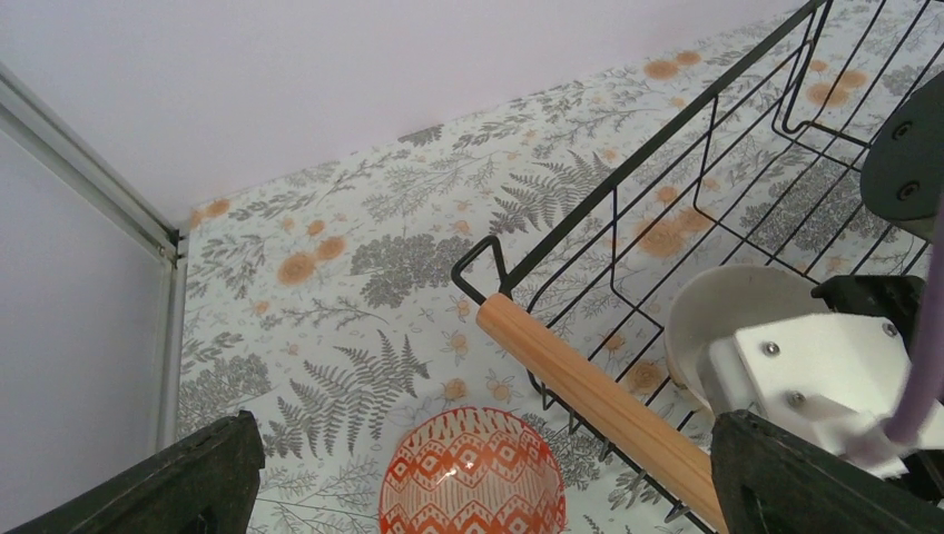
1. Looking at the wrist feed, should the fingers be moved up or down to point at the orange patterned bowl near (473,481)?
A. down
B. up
A. down
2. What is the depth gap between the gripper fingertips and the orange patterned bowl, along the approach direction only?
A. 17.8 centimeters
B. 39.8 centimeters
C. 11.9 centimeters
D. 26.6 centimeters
A. 17.8 centimeters
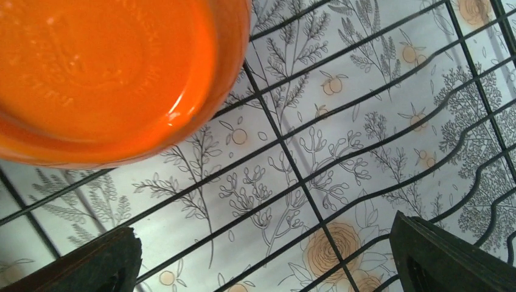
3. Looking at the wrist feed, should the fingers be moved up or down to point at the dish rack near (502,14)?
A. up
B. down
A. up
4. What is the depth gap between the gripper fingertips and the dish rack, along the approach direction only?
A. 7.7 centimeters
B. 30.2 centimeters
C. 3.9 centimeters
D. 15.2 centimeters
D. 15.2 centimeters
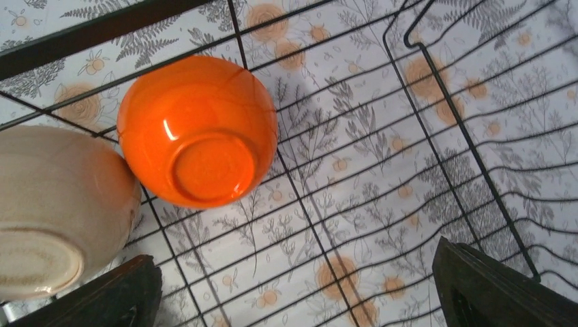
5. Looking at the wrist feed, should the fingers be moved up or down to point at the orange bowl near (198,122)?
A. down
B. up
B. up
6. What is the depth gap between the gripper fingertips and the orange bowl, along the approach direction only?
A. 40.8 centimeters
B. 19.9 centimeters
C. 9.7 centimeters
C. 9.7 centimeters
